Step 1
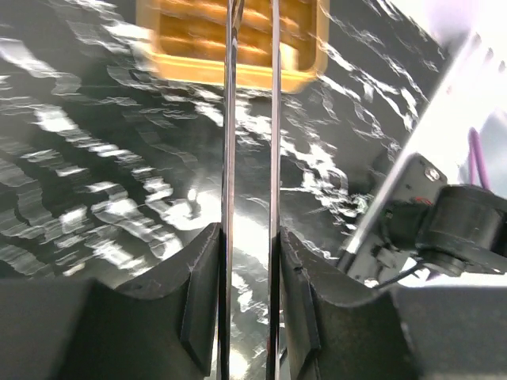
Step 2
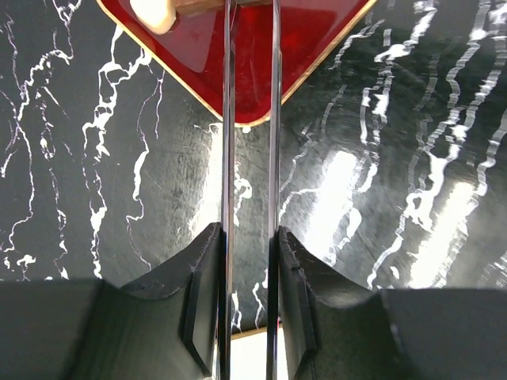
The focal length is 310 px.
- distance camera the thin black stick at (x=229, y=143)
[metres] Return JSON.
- {"result_m": 0.145}
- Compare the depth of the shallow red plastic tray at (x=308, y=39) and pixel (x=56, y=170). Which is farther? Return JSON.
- {"result": "pixel (x=56, y=170)"}
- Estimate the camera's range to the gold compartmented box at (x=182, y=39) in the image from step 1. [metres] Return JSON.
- {"result_m": 0.334}
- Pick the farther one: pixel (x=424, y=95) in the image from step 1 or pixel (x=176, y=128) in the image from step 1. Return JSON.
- {"result": "pixel (x=424, y=95) in the image from step 1"}
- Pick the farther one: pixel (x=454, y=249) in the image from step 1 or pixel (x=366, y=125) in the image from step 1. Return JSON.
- {"result": "pixel (x=366, y=125) in the image from step 1"}
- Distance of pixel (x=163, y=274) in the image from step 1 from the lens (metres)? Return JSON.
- {"result_m": 0.084}
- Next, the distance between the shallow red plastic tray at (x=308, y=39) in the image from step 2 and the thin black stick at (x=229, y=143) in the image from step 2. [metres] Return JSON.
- {"result_m": 0.135}
